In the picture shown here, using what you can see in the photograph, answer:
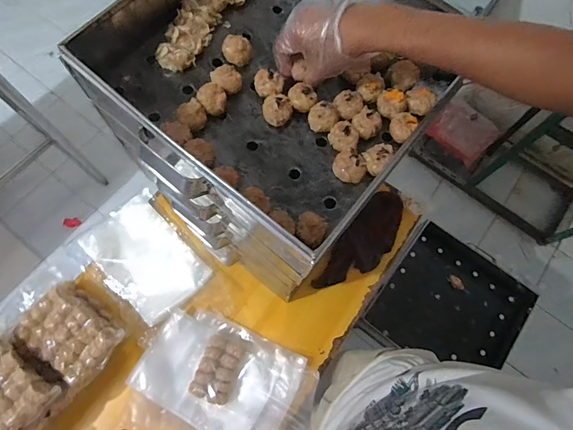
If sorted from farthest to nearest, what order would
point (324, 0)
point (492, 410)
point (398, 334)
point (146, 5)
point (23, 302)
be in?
point (398, 334) → point (23, 302) → point (146, 5) → point (324, 0) → point (492, 410)

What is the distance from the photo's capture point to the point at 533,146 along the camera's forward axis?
5.618ft

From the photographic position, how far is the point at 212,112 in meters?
0.494

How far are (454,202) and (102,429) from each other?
5.426 feet

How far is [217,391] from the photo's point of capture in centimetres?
73.6

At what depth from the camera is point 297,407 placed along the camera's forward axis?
28.84 inches

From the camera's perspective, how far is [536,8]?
121.9 cm

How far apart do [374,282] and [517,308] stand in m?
0.617

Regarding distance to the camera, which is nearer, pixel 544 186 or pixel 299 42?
pixel 299 42

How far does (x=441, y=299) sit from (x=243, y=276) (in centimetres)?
68.6

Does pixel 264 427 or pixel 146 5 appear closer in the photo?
pixel 146 5

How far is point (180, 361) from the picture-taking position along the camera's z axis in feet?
2.575

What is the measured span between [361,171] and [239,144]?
17.1cm

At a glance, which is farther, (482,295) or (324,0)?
(482,295)

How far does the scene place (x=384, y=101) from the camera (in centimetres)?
50.1

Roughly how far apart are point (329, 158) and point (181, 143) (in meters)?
0.196

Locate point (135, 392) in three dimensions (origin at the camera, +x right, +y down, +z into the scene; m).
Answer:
(-0.320, 0.378, 0.761)

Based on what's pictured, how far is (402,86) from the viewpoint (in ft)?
1.705

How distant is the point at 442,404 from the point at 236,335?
527 mm

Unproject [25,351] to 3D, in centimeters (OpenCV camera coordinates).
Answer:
(-51.4, 26.8, 70.7)

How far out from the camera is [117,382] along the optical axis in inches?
30.52

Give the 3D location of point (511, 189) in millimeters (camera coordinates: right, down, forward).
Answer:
(1087, -122, 1733)

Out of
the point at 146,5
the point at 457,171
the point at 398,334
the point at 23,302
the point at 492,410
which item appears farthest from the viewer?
the point at 457,171
